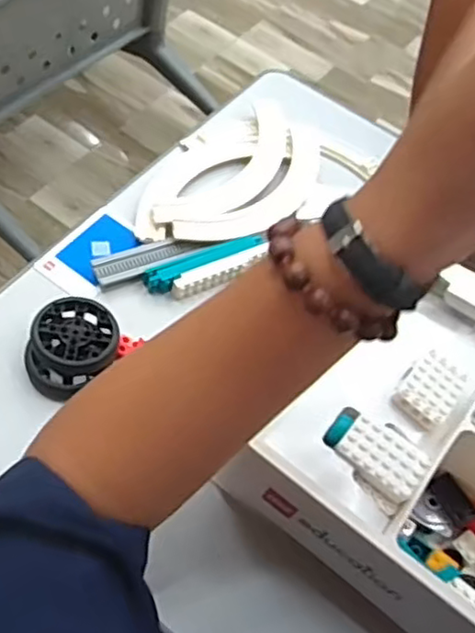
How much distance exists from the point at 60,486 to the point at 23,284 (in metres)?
0.23

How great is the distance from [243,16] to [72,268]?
162.7cm

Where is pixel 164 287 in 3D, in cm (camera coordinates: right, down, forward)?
(-5.7, -2.2, 49.3)

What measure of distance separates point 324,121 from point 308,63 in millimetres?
1276

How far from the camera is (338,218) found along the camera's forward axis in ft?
0.82

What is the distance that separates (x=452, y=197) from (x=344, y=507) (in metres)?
0.19

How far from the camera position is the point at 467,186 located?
0.22 m

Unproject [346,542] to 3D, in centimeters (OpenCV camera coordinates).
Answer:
(5.8, 12.2, 35.3)

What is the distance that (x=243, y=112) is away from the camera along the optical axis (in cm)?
61.9

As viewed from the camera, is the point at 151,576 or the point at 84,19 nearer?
the point at 151,576

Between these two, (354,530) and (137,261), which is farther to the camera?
(137,261)

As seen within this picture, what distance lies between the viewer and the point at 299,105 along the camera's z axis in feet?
2.09

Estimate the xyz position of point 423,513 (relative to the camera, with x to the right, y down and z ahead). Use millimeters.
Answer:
(115, 125, 422)

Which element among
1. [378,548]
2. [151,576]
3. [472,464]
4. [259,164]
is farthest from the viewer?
[259,164]

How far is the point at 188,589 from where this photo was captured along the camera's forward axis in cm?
37.6

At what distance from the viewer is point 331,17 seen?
198.1 centimetres

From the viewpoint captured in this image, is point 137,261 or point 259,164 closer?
point 137,261

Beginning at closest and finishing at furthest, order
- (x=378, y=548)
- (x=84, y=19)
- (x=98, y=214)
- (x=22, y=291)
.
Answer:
(x=378, y=548) → (x=22, y=291) → (x=98, y=214) → (x=84, y=19)

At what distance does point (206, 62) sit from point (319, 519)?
1553mm

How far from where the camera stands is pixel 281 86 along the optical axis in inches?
25.99

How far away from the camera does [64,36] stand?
1.26m

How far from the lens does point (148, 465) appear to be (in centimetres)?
28.6
